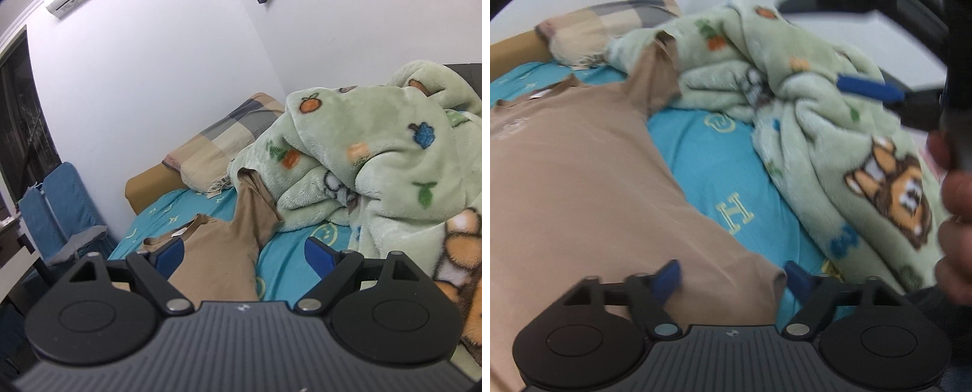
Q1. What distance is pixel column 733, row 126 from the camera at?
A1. Roughly 42.2 cm from the viewpoint.

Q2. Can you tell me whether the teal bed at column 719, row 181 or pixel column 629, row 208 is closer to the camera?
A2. Pixel column 629, row 208 is nearer.

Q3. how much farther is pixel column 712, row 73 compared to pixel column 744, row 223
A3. Close to 11.3 cm.

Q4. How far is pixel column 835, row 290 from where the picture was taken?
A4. Approximately 8.2 cm.

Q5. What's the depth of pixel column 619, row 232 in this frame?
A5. Pixel column 619, row 232 sits about 18.0 cm away.

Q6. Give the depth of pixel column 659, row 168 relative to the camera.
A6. Pixel column 659, row 168 sits about 27.5 cm away.

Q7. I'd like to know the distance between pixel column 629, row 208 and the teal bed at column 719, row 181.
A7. The distance is about 14.3 cm.

